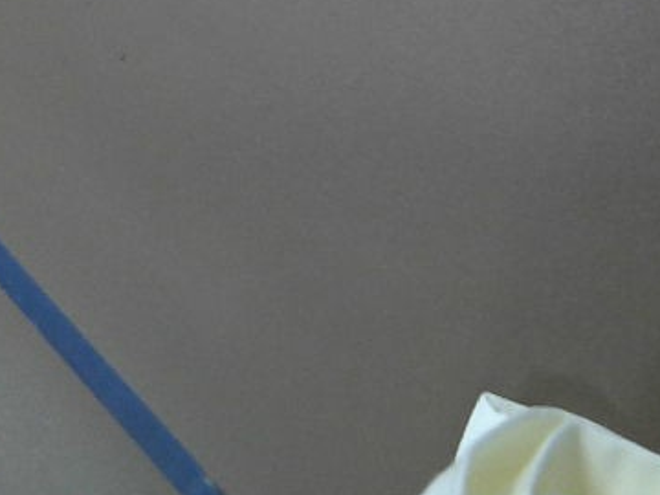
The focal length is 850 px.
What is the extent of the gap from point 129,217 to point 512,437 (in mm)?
126

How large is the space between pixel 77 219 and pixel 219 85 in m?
0.06

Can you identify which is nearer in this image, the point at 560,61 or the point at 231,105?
the point at 560,61

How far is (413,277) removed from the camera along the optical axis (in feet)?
0.66

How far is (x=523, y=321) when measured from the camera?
18.9 centimetres

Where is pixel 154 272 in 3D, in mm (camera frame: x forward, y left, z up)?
(238, 48, -7)

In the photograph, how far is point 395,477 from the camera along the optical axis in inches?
8.10

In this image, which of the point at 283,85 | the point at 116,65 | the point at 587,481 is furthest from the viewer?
the point at 116,65

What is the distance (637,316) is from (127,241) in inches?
5.45

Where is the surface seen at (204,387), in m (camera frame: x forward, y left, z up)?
(0.231, 0.033, -0.037)

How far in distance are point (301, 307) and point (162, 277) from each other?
0.145 feet

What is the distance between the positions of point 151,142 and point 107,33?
3.6 centimetres

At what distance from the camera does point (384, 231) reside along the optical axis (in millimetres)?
205

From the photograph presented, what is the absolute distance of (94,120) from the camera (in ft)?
0.81

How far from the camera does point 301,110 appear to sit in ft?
0.70

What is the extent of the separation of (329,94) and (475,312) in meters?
0.07

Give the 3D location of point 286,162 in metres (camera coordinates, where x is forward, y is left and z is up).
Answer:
(0.217, 0.011, 0.022)

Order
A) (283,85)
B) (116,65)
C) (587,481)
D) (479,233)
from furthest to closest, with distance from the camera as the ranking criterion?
(116,65) > (283,85) > (479,233) > (587,481)

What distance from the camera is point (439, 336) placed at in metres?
0.20

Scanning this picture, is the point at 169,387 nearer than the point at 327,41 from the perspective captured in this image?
No

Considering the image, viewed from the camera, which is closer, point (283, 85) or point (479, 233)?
point (479, 233)

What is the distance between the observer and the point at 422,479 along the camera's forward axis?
0.20 metres

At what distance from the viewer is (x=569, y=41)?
182mm
